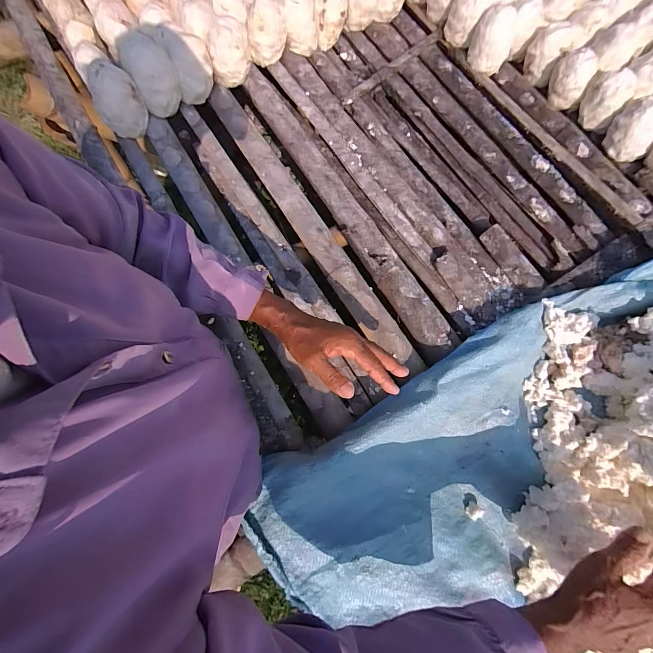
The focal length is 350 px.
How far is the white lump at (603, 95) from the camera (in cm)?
69.8
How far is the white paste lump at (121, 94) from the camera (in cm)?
66.1
